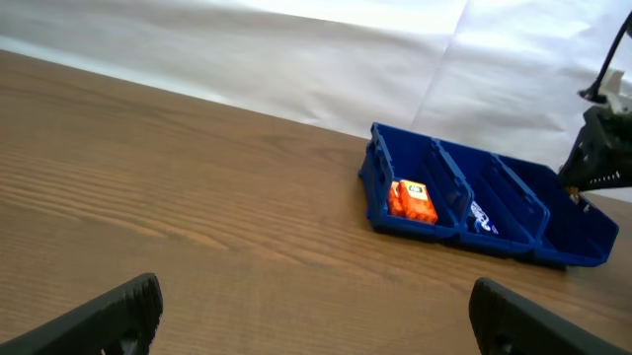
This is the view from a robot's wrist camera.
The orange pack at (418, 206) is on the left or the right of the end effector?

Right

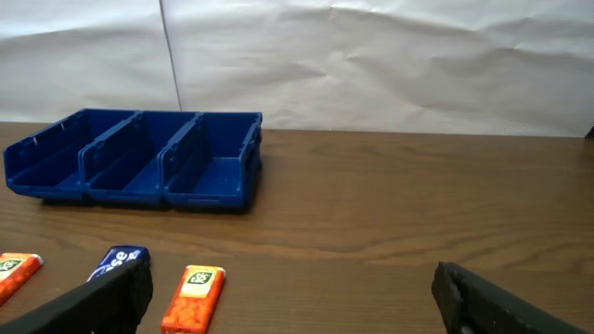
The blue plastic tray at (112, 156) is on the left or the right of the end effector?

Left

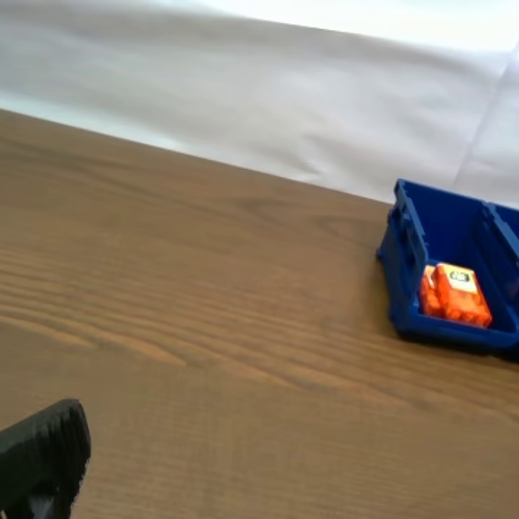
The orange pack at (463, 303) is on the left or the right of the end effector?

Right

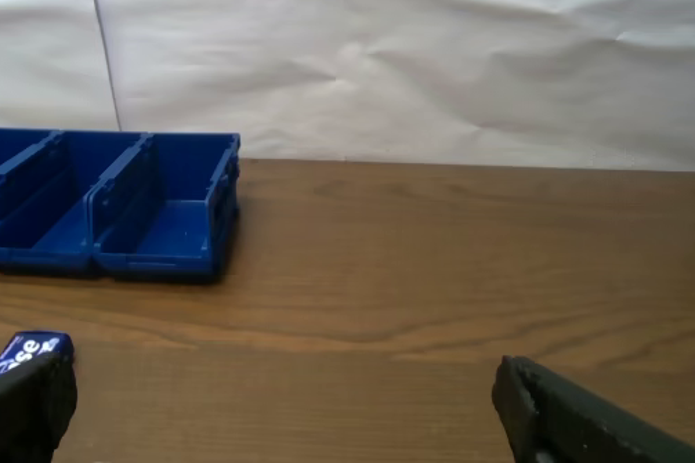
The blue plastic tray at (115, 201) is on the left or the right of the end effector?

Left

